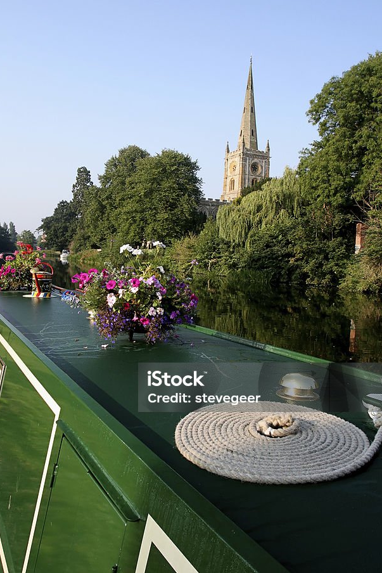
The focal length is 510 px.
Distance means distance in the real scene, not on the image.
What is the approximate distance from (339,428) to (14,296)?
6.72m

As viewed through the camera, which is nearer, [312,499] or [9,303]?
[312,499]

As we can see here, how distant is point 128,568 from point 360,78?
24821mm

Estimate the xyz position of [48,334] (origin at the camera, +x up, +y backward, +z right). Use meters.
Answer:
(-0.48, -5.04, -1.41)

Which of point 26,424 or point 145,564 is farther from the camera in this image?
point 26,424

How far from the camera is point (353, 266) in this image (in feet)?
75.2

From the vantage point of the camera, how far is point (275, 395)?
301cm

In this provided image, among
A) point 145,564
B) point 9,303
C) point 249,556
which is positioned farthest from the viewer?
point 9,303

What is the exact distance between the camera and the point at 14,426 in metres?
3.34

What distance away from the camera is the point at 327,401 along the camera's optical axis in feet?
9.55

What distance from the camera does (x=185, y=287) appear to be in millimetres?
4305

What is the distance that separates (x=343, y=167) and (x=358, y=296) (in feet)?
19.9

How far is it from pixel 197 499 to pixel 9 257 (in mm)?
8071

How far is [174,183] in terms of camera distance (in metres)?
37.8

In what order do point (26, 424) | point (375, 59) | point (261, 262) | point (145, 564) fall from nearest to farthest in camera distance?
point (145, 564)
point (26, 424)
point (375, 59)
point (261, 262)

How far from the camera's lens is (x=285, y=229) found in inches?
1071

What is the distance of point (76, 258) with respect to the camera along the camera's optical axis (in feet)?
168

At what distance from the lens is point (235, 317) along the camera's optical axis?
54.8ft

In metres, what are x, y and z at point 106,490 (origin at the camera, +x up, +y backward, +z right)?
(-0.75, -1.89, -0.31)

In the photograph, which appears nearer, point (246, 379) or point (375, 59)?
point (246, 379)

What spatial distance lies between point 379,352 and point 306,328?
3.10 m

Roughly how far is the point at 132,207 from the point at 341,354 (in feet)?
94.0

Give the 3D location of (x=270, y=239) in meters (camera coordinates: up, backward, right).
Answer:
(2.51, -27.21, 4.24)
